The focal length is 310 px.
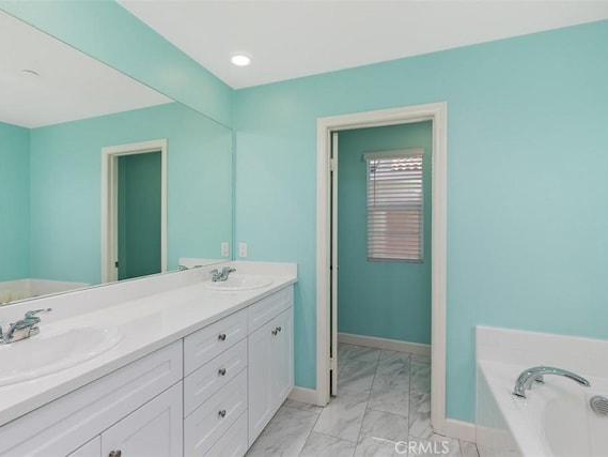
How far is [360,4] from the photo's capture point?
5.12ft

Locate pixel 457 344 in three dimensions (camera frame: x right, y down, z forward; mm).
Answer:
(945, 713, 1947)

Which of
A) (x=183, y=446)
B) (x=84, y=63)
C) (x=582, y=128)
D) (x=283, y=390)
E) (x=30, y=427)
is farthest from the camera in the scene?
(x=283, y=390)

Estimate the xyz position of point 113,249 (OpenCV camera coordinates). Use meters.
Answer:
(-1.00, 0.11, 1.56)

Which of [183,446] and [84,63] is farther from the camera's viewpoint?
[84,63]

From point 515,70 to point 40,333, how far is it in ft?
8.68

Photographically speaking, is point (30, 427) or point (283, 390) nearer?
point (30, 427)

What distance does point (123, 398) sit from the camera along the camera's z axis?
0.91 meters

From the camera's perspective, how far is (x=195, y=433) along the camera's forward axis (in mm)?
1227

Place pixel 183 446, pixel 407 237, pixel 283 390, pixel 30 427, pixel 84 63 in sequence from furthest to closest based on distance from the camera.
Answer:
pixel 407 237, pixel 283 390, pixel 84 63, pixel 183 446, pixel 30 427

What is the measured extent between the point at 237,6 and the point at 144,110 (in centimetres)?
75

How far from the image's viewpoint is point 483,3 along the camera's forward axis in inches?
62.3

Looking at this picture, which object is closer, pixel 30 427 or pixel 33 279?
pixel 30 427

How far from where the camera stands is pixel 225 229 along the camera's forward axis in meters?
2.39

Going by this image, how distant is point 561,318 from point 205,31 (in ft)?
8.40

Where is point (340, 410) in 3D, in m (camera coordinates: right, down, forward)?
(0.25, 1.28, 2.17)

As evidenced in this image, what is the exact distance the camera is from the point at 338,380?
2.59m

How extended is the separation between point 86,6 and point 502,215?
2.39 m

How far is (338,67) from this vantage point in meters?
2.16

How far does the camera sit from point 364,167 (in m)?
3.28

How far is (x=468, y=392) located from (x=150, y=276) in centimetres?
204

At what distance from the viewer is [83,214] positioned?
1430mm

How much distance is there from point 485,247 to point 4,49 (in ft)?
8.15
